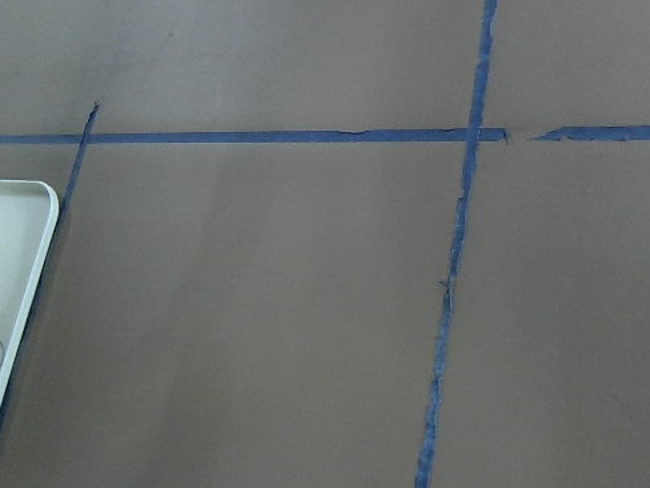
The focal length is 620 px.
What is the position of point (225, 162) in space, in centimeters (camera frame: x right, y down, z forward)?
(-8.5, -7.1, 53.6)

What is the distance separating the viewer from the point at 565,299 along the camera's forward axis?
377 mm

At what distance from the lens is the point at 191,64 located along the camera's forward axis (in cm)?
59.0

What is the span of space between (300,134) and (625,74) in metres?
0.247

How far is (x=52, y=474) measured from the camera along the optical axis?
0.534m

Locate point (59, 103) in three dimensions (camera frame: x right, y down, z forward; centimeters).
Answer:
(-28.1, -14.9, 66.7)

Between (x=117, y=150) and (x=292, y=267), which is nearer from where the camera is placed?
(x=292, y=267)

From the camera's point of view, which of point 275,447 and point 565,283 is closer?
point 565,283

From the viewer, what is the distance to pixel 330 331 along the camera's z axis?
0.447m

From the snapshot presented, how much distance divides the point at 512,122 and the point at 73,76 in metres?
0.476

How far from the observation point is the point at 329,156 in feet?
1.598

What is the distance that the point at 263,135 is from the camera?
1.724ft

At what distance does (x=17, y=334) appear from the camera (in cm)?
59.1

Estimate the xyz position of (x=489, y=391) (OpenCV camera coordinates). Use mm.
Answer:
(103, 93, 385)

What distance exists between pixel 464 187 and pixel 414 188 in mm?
37

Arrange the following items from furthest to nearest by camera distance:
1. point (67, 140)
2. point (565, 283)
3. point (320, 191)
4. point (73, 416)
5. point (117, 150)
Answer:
1. point (67, 140)
2. point (117, 150)
3. point (73, 416)
4. point (320, 191)
5. point (565, 283)

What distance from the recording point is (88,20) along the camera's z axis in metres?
0.683

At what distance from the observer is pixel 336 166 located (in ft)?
1.582

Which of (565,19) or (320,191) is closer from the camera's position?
(565,19)

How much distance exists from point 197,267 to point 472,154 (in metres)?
0.243

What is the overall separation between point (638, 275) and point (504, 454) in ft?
0.443

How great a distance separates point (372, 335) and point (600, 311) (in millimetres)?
150

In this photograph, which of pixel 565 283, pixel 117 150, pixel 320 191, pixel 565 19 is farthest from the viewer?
pixel 117 150
